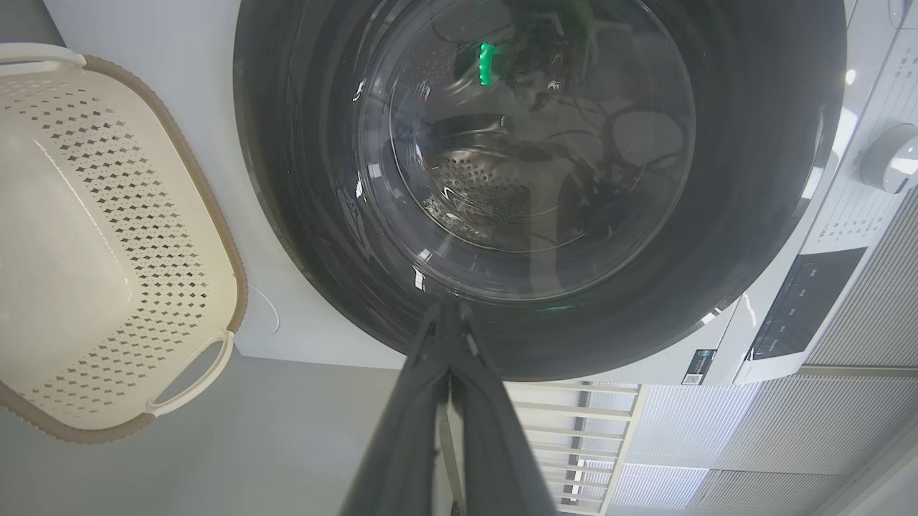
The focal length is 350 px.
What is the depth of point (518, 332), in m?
0.374
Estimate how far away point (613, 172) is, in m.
0.311
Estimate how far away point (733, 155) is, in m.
0.262
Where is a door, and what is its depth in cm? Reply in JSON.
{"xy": [753, 180], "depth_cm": 25.7}
